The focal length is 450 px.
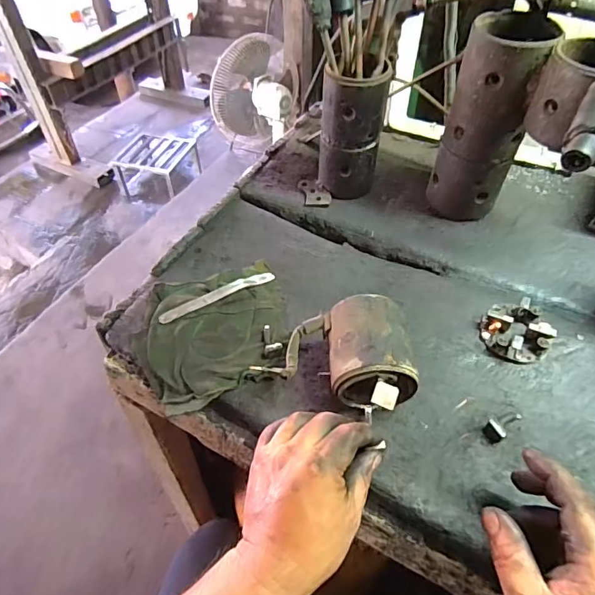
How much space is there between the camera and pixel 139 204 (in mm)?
2461

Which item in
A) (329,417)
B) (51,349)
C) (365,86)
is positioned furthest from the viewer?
(51,349)

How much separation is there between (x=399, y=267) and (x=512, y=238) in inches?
6.19

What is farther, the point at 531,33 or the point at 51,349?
the point at 51,349

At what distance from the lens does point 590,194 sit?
63.9cm

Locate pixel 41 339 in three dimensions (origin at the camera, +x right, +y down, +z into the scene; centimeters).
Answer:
(-89.2, 14.5, 154.8)

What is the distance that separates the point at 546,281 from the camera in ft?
1.811

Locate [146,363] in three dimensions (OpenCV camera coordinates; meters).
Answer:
(-0.166, 0.071, 0.494)

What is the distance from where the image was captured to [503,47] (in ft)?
1.453

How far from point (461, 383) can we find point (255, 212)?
1.127ft

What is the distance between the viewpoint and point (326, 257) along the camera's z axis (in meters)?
0.589

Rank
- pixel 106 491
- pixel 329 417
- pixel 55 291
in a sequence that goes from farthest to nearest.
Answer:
pixel 55 291, pixel 106 491, pixel 329 417

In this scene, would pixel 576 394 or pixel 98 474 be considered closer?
pixel 576 394

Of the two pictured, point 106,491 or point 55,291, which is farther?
point 55,291

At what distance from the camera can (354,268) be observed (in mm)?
577

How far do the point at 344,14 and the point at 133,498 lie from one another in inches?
47.53

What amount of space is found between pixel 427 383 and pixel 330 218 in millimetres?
264

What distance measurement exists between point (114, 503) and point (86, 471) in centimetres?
15.2

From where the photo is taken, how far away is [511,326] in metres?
0.506

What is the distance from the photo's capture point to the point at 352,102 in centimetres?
52.7

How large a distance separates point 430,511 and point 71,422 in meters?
1.294

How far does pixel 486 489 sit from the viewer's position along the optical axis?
1.369 feet

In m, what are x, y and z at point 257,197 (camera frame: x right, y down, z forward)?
(-0.060, -0.149, 0.659)
